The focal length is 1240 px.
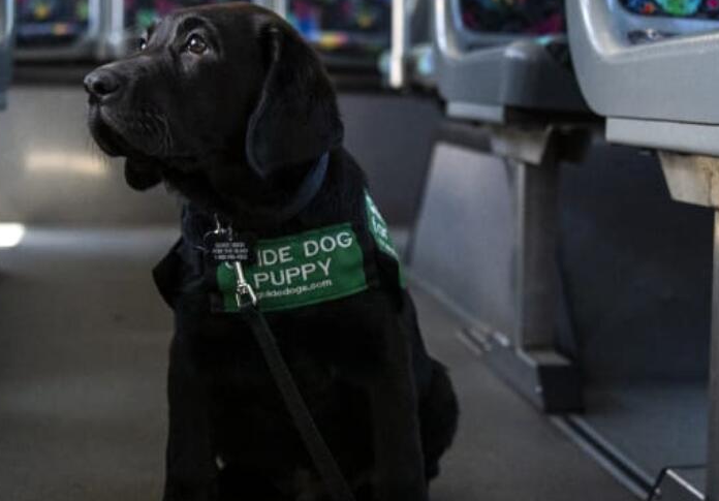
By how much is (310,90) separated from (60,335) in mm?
1657

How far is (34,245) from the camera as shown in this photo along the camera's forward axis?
13.8 ft

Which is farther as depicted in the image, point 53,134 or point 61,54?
point 61,54

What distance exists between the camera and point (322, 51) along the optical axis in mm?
5769

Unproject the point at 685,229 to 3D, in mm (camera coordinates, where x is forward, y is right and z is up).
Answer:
(2532, 663, 42)

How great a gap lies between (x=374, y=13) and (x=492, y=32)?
345cm

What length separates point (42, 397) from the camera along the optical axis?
7.58ft

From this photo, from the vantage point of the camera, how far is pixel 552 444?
206 centimetres

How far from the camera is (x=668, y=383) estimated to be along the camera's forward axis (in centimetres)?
243

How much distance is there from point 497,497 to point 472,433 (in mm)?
328

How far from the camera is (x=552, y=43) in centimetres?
218

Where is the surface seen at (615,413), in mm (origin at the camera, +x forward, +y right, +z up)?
(2230, 457, -292)

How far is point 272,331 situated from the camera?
1.40 meters

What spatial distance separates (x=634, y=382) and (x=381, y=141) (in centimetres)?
271

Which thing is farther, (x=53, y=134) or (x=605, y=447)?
(x=53, y=134)

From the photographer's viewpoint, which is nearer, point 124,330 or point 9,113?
point 124,330

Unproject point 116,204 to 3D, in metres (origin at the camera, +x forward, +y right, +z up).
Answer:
(4.76, -0.93, 0.18)

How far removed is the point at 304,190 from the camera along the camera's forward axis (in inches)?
55.2

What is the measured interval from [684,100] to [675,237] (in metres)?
1.19

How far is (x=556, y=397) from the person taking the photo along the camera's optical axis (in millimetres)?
2250

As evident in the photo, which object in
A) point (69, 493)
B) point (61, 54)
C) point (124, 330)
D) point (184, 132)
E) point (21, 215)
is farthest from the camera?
point (61, 54)

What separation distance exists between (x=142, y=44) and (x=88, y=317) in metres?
1.65

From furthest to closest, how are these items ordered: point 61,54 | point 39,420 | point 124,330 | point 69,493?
1. point 61,54
2. point 124,330
3. point 39,420
4. point 69,493
